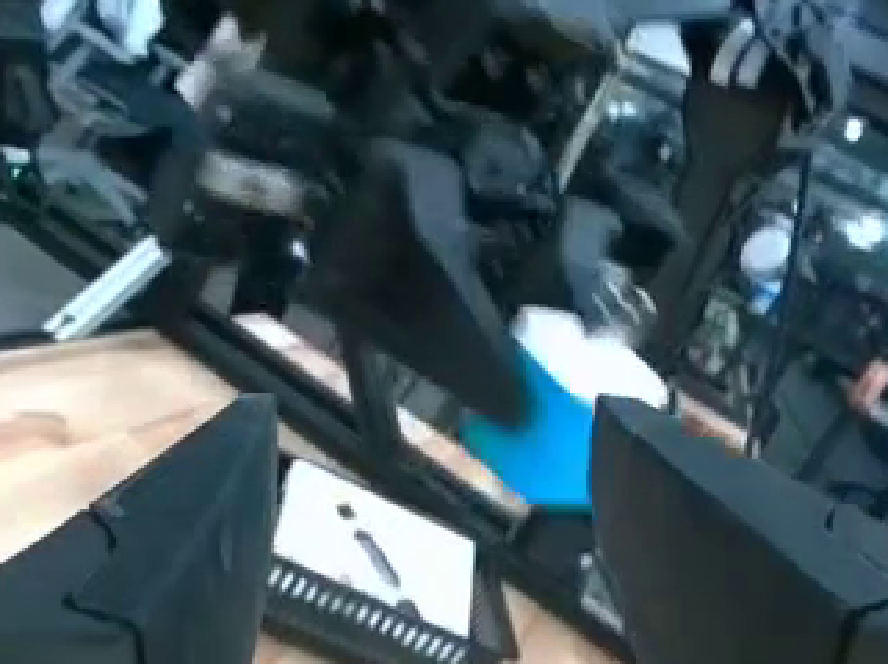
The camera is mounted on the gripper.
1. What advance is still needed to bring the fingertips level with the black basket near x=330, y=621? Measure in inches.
Approx. 10.5in.
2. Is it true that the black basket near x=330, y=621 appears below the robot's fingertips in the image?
Yes.
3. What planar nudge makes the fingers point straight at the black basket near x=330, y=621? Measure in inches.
1.1in left / 10.2in down.
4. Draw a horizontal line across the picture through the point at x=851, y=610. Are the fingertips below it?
No.
